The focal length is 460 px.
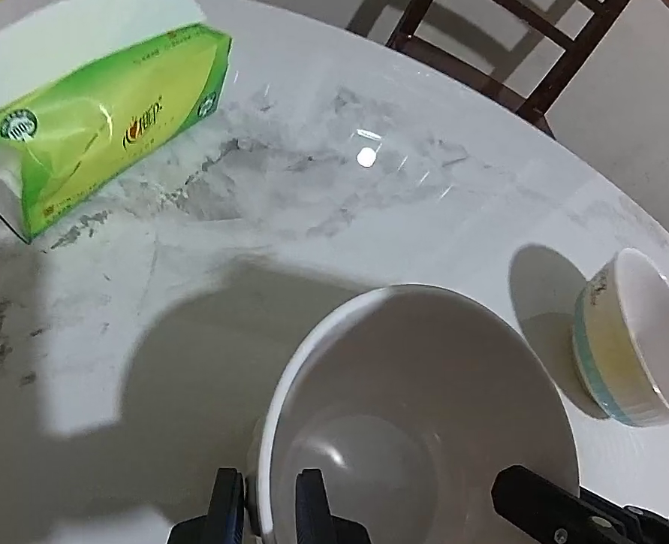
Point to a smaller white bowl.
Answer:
[637, 339]

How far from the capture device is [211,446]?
0.529 feet

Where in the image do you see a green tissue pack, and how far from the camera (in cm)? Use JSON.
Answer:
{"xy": [82, 113], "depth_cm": 16.0}

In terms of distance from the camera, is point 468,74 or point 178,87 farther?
point 468,74

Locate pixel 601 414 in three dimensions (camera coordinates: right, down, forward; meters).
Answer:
(0.182, 0.083, 0.262)

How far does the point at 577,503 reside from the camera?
11.3 centimetres

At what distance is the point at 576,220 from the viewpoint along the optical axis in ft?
1.211

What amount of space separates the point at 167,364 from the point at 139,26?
0.152 meters

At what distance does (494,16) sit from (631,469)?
0.906 m

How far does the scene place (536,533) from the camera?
0.388ft

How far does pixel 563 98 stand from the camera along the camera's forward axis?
970 mm

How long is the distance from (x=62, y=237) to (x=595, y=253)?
0.387 metres

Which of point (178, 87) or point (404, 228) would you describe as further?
point (404, 228)

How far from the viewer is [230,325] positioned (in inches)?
7.51

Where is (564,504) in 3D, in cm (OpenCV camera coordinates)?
(7.3, 6.5, 11.5)

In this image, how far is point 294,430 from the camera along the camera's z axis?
0.498ft

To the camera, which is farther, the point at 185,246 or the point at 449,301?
the point at 185,246

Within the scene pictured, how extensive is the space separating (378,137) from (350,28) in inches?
29.02

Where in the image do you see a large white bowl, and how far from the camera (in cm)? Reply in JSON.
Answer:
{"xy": [416, 410], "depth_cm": 16.7}

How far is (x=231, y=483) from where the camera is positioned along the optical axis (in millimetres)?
97
